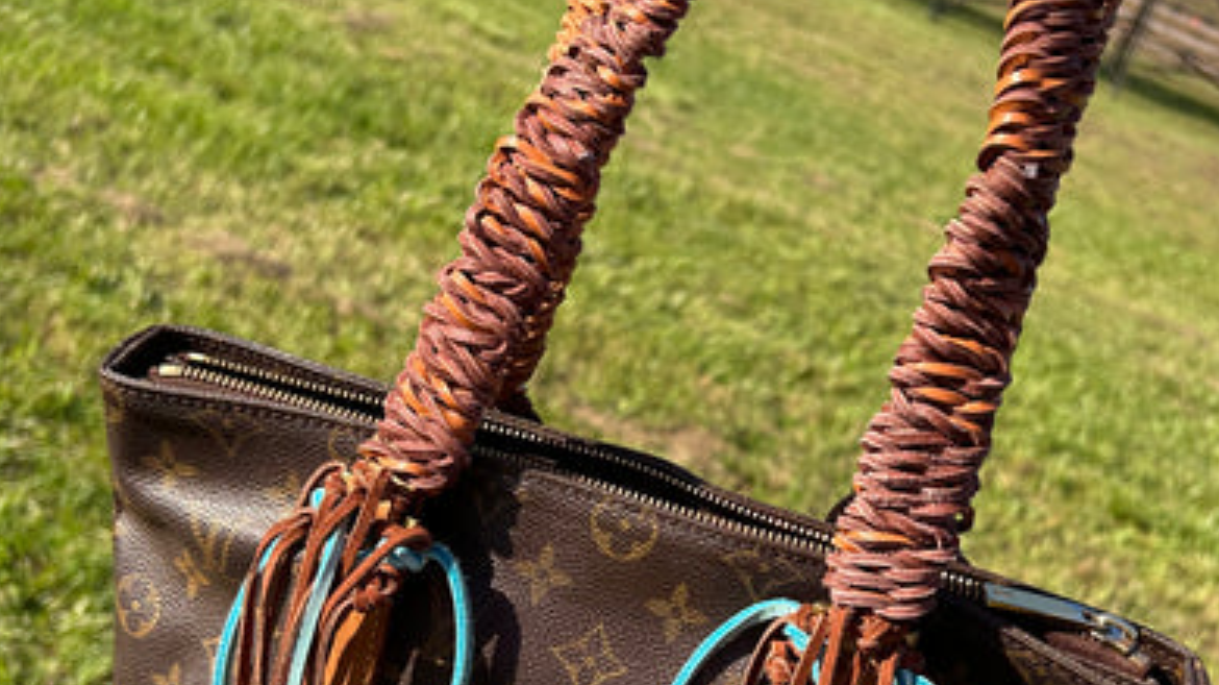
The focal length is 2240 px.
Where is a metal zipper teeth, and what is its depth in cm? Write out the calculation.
Pixel: (648, 473)
Endpoints: (160, 361), (1136, 633)
Apparent span = sqrt((1136 - 160)^2 + (633 - 361)^2) = 1013 px
Real span ≈ 35.5 cm
Distance = focal length * real span / apparent span = 2240 * 35.5 / 1013 = 78.5 cm
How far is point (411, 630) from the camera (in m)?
0.754
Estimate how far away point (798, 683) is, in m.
0.705
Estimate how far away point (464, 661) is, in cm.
74.2
